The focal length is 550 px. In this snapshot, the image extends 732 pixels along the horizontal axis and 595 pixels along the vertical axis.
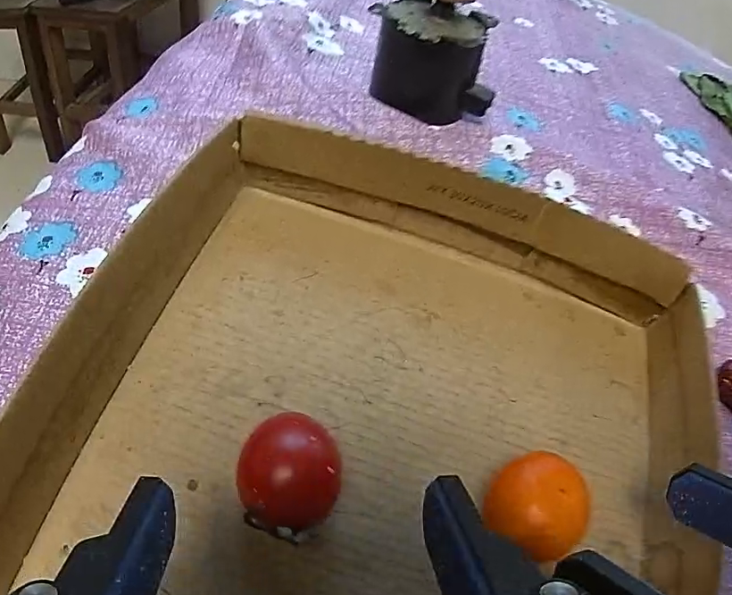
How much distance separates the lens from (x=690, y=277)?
20.5 cm

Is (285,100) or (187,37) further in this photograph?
(187,37)

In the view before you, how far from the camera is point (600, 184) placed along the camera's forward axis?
0.919ft

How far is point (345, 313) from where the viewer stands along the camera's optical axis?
0.202m

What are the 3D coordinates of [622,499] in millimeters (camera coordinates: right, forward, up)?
(96, 176, -70)

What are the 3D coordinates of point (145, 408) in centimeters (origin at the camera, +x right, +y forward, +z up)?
(-7.0, 16.4, -3.5)

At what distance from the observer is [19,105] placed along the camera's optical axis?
3.928 feet

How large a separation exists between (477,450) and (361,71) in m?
0.239

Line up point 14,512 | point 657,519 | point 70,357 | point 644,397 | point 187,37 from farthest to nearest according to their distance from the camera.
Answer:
point 187,37 > point 644,397 > point 657,519 > point 70,357 > point 14,512

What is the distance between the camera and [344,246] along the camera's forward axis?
0.224 m

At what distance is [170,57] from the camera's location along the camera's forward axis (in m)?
0.293

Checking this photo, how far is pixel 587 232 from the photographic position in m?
0.209

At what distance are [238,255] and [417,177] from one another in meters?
0.076

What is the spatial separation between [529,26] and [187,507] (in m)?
0.464

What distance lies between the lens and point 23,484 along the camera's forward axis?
125 millimetres

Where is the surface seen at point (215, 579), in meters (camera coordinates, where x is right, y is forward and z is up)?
(-0.041, 0.135, -0.078)

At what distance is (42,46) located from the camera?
1.024 m

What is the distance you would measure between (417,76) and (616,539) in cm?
23.5

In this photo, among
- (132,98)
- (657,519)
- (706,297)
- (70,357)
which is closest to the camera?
(70,357)

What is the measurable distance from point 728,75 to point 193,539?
2.338 feet

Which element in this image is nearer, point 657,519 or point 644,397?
point 657,519

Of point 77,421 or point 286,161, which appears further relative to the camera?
point 286,161

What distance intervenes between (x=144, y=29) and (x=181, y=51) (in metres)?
1.245
